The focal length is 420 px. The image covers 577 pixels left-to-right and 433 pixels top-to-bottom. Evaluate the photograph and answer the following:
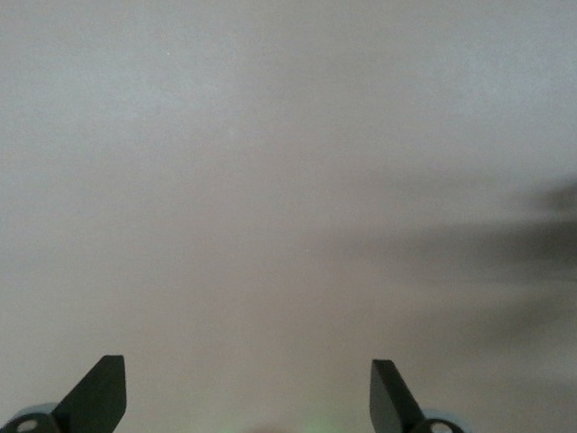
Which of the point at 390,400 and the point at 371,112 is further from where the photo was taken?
the point at 371,112

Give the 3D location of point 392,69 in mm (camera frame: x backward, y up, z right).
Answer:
(-588, 204, 144)

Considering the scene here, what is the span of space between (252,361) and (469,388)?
0.364m

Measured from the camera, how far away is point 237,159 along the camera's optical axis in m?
0.611

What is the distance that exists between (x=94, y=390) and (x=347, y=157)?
529mm

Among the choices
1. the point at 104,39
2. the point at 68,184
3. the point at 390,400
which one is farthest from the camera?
the point at 68,184

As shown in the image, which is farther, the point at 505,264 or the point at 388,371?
the point at 505,264

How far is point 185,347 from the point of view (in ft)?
2.205

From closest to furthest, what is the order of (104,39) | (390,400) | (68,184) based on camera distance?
(390,400) < (104,39) < (68,184)

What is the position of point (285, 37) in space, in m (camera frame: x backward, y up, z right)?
(-0.577, 0.246, -0.004)

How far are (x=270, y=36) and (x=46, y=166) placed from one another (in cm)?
38.0

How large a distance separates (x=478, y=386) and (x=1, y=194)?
2.685ft

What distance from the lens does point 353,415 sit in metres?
0.701

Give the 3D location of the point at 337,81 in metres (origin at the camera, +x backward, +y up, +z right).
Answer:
(-0.590, 0.189, 0.068)

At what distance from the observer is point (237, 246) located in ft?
2.092

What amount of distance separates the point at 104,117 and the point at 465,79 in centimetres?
51.5

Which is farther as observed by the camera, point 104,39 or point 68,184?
point 68,184

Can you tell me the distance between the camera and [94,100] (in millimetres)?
592

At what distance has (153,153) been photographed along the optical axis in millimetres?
608

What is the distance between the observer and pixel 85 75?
0.584 metres

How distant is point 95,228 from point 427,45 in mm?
552

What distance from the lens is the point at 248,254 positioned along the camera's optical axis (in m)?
0.641

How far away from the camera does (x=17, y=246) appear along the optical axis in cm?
63.4
